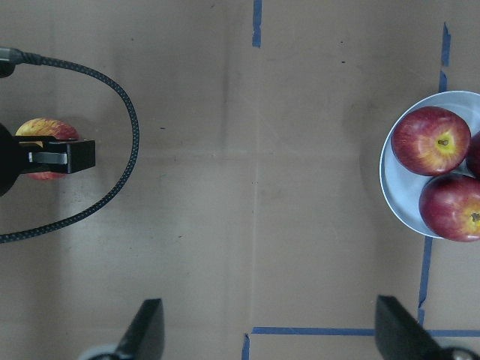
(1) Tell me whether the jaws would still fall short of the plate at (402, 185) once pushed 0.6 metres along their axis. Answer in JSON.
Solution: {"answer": false}
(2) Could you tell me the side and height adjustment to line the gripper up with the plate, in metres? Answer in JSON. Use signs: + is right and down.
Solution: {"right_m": 0.190, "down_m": -0.023}
